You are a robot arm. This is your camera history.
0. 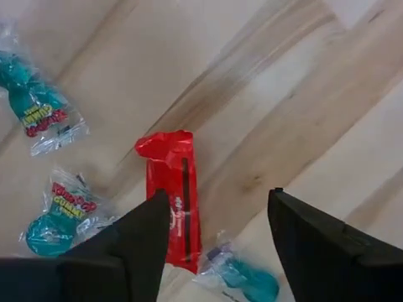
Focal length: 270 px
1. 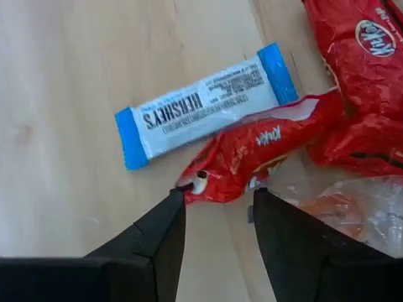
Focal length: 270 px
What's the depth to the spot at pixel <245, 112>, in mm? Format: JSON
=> {"result_mm": 133}
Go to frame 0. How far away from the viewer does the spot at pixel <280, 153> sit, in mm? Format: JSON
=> {"result_mm": 164}
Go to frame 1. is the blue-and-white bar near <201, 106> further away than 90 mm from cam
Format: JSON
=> {"result": true}
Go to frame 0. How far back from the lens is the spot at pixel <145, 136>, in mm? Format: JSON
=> {"result_mm": 155}
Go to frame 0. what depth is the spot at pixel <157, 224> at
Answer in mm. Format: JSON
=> {"result_mm": 81}
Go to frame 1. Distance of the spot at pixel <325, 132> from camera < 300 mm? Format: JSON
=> {"result": true}
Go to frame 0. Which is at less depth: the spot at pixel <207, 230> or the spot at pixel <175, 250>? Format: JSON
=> {"result": "spot at pixel <175, 250>"}
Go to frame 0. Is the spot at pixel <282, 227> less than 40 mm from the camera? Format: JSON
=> {"result": false}
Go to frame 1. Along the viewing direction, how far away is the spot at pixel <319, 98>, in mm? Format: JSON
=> {"result_mm": 119}
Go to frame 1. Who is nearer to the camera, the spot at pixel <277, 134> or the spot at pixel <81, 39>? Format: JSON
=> {"result": "spot at pixel <277, 134>"}
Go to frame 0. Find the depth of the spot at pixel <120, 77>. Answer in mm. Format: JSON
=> {"result_mm": 147}
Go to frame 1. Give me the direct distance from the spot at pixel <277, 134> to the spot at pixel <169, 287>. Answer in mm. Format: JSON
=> {"result_mm": 73}
